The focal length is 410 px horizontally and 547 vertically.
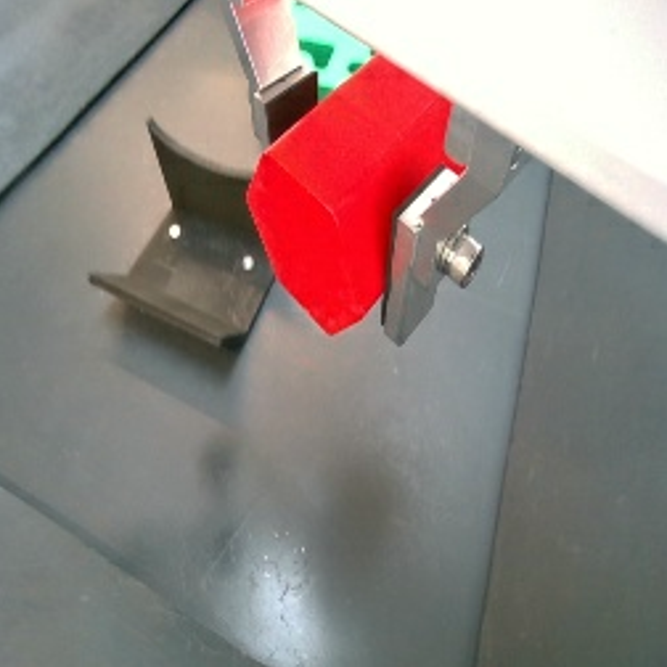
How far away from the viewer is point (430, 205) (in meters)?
0.105

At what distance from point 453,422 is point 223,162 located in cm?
29.8

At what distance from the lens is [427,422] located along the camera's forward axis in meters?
0.301

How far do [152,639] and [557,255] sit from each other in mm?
355

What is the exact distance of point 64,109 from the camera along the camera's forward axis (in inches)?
17.48

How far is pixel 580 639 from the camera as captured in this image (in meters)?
0.198

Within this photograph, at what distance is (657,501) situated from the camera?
203mm

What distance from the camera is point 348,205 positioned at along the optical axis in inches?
4.20

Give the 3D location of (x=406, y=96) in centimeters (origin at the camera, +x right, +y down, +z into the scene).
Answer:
(2.2, -5.3, 12.4)

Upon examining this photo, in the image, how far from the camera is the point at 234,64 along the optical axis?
0.504 metres

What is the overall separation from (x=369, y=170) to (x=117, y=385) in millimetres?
277

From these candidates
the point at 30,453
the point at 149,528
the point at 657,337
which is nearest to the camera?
the point at 657,337

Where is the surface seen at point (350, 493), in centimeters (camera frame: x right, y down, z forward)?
(1.1, 8.1, 27.9)

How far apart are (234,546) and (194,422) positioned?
0.076 metres

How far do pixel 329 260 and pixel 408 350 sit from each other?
221 mm

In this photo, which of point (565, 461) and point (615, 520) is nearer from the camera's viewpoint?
point (615, 520)

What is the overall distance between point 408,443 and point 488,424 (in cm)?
5.9

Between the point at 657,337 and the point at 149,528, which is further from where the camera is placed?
the point at 149,528

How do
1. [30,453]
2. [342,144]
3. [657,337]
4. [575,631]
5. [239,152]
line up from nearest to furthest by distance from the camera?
[342,144] < [575,631] < [657,337] < [30,453] < [239,152]

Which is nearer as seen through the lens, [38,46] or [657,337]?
[657,337]

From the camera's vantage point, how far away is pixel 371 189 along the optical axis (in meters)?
0.111

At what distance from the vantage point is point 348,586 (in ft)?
0.834

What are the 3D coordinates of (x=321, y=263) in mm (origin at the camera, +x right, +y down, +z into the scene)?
(-3, -15, 119)
